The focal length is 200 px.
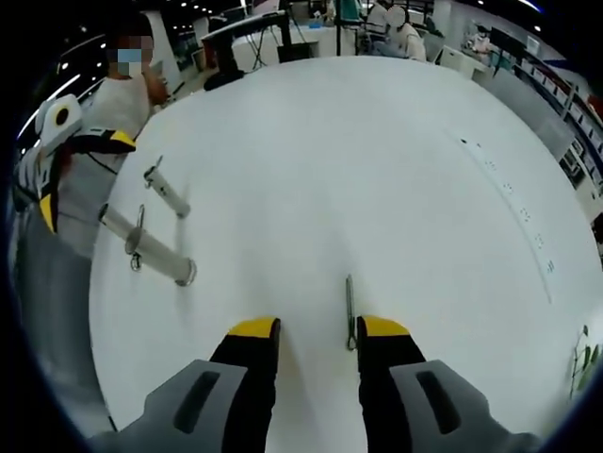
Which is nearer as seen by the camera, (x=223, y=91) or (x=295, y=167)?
(x=295, y=167)

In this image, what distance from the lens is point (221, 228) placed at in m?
0.164

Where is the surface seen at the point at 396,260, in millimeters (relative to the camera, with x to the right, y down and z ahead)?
(63, 23, 140)

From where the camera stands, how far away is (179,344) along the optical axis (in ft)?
0.378

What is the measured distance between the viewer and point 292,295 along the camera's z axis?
134 millimetres

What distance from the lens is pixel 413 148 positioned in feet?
0.655

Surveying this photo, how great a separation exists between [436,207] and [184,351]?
252 millimetres

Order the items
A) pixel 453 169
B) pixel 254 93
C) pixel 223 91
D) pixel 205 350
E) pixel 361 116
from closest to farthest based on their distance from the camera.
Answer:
pixel 205 350 < pixel 453 169 < pixel 361 116 < pixel 254 93 < pixel 223 91

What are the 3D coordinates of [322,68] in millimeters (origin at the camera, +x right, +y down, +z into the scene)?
(26, -388, 363)

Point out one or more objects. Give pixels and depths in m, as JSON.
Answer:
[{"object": "loose thin steel cotter pin", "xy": [349, 311], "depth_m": 0.125}, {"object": "white table", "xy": [376, 171], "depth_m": 0.184}]

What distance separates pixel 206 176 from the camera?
200 millimetres

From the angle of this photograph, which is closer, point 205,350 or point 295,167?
point 205,350

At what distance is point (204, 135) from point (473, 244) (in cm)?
36.4

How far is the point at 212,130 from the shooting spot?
0.824ft

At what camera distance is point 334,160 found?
19.3 centimetres

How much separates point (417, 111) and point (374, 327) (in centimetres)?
31.6

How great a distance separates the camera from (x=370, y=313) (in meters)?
0.124

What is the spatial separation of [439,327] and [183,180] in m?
0.297
